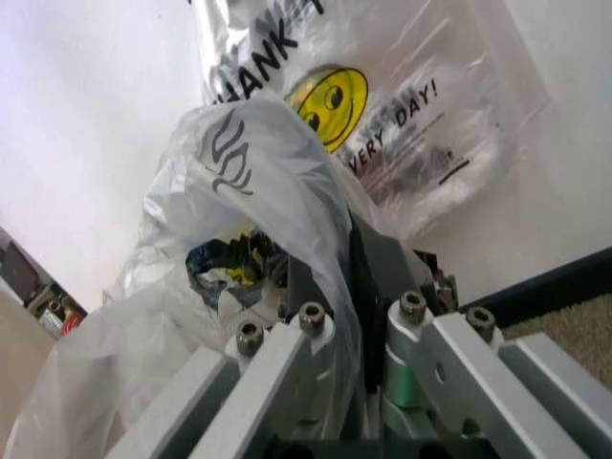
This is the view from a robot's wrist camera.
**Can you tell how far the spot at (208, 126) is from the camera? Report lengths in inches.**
The camera is 6.2 inches from the spot at (208, 126).

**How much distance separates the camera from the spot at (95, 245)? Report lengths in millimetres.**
667 millimetres or so.

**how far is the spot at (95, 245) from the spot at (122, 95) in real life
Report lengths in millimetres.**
My estimate is 317 millimetres.

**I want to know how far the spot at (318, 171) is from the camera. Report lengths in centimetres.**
Around 13.0 centimetres.

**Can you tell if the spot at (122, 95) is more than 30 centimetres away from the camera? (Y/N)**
Y.

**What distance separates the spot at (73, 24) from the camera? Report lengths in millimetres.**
It's 440 millimetres away.

